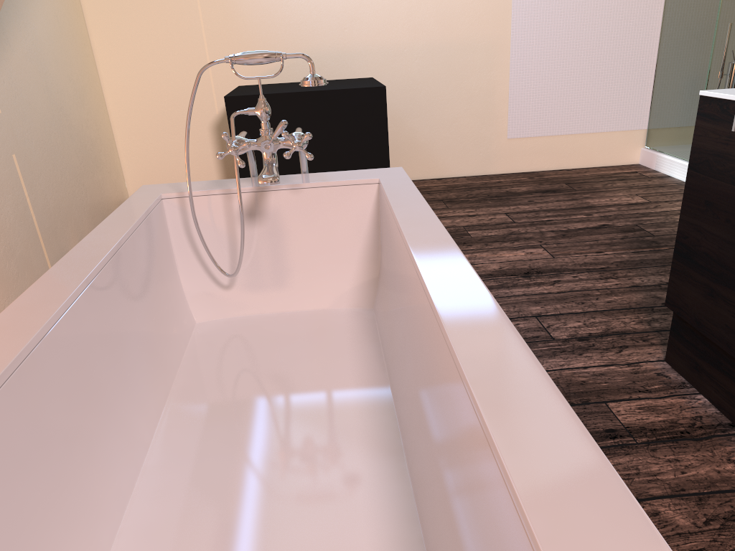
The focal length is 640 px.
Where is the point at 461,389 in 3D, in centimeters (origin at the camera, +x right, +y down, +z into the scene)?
(12, 11, 80)

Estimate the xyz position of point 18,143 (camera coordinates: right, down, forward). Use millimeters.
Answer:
(-1685, -762, 3070)

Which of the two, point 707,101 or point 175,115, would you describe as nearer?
point 707,101

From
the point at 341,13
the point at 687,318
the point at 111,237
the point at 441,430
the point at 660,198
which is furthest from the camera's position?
the point at 341,13

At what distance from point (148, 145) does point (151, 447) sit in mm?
3717

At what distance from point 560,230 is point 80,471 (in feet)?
9.61

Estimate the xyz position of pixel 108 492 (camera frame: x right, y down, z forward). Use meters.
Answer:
(-0.45, 0.34, 1.11)

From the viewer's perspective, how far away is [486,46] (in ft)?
14.7

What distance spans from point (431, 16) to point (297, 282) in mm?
3192

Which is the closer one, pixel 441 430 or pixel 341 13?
pixel 441 430

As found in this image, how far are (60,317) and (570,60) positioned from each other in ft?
14.4

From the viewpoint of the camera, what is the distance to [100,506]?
1080mm

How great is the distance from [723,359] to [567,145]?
132 inches

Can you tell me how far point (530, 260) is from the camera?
3.04m

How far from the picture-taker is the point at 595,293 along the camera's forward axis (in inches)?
104

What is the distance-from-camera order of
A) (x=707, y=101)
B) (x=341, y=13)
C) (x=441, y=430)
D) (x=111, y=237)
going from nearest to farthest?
(x=441, y=430) < (x=111, y=237) < (x=707, y=101) < (x=341, y=13)

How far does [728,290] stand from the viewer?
168 centimetres

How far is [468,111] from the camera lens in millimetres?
4648

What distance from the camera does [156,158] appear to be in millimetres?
4602

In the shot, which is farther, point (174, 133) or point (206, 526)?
point (174, 133)

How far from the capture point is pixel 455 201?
4168 millimetres

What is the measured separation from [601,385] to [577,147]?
330 centimetres

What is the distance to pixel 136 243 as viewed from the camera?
1.51 m
